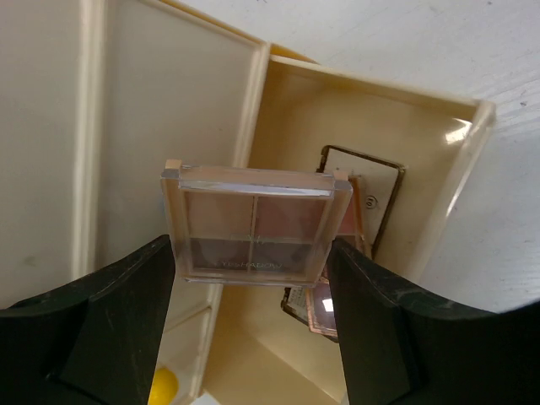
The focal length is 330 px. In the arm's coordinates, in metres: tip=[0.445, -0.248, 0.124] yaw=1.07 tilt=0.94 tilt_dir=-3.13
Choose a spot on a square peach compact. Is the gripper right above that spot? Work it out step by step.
Square peach compact: at (246, 225)
Spot straight below the gripper: (251, 243)
Gap right in the image: about 0.010 m
Gap up in the image: about 0.011 m
Image right, in the arm's axes = (cos(yaw), sin(yaw)) = (cos(1.07), sin(1.07)) = (0.480, 0.877)
Image up, in the arm's axes = (-sin(yaw), cos(yaw)) = (-0.877, 0.480)
Move = gap right * image right + gap up * image up = 0.010 * (0.480, 0.877) + 0.011 * (-0.877, 0.480) = (-0.005, 0.014) m
Goal = tip + move = (0.445, -0.248) + (-0.005, 0.014) = (0.440, -0.234) m
Length of the move = sqrt((-0.005)^2 + 0.014^2) = 0.015 m
Lined up (within 0.02 m)? 0.015 < 0.02, so yes
